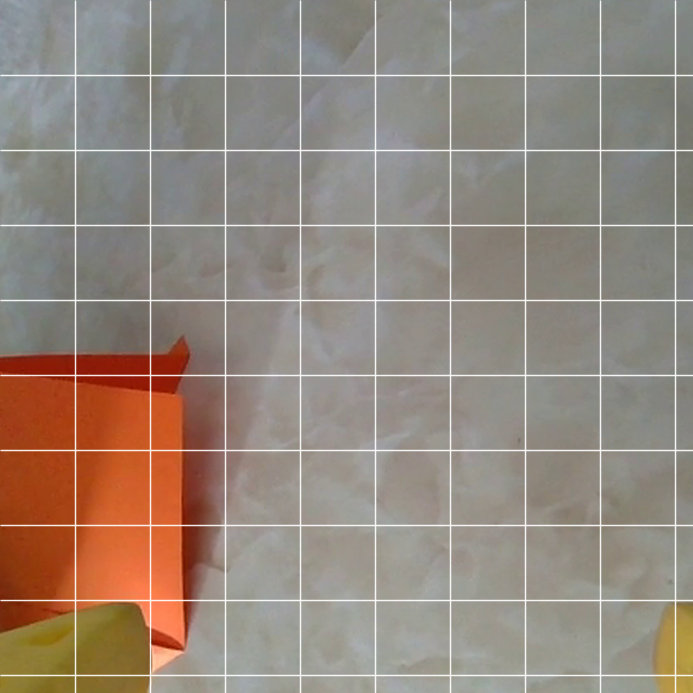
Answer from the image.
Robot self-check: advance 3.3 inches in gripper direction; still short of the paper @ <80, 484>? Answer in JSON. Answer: {"value": true}
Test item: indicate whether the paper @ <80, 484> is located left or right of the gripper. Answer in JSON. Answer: {"value": "left"}
